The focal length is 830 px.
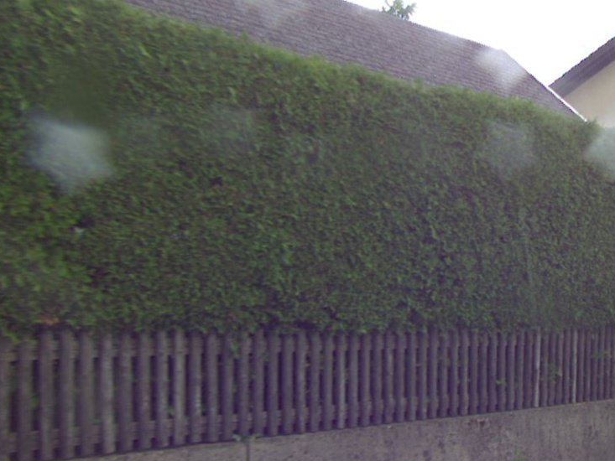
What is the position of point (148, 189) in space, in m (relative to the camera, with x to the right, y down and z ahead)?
(-0.73, -0.18, 4.16)

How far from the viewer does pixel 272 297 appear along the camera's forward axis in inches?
179

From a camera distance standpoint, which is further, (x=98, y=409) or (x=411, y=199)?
(x=411, y=199)

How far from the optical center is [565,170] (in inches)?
232

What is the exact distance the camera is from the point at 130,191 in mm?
4127

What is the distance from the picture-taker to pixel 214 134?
14.3 ft

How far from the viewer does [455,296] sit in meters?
5.27

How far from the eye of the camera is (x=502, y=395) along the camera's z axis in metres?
5.55

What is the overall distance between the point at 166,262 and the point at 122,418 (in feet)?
2.46

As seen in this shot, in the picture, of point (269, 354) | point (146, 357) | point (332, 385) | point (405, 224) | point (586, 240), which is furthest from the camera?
point (586, 240)

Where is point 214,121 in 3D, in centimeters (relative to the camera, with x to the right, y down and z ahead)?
(-45, -52, 439)

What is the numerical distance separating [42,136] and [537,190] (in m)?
3.24

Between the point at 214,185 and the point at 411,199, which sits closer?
the point at 214,185

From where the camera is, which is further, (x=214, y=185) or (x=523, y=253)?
(x=523, y=253)

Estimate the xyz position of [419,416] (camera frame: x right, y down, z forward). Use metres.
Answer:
(0.70, 1.12, 5.10)

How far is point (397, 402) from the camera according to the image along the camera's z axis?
199 inches

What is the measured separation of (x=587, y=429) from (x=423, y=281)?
1.99 m

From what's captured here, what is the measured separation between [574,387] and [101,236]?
3.64 m

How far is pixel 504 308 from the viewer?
18.1 feet

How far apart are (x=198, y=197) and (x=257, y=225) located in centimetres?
34

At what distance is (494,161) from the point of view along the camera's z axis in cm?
550

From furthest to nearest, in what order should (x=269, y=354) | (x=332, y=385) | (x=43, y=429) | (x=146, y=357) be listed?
1. (x=332, y=385)
2. (x=269, y=354)
3. (x=146, y=357)
4. (x=43, y=429)

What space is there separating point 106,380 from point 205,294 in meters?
0.61
